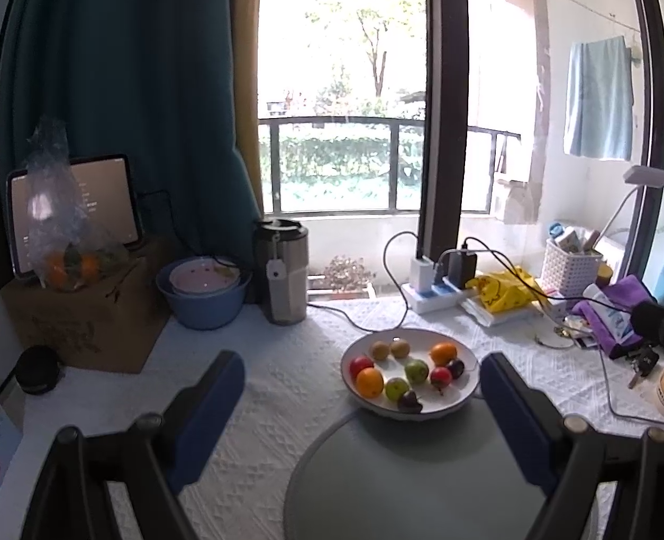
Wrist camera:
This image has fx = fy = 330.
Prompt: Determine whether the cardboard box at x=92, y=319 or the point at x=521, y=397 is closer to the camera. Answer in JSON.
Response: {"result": "point at x=521, y=397"}

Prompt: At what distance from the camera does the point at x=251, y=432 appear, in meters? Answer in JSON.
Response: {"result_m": 0.326}

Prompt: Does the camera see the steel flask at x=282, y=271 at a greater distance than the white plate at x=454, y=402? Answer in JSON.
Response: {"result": true}

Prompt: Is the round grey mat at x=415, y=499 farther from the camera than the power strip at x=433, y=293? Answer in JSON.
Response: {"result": false}

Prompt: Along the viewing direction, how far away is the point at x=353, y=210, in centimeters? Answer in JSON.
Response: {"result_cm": 210.5}

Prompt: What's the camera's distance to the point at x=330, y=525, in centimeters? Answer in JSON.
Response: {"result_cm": 22.2}

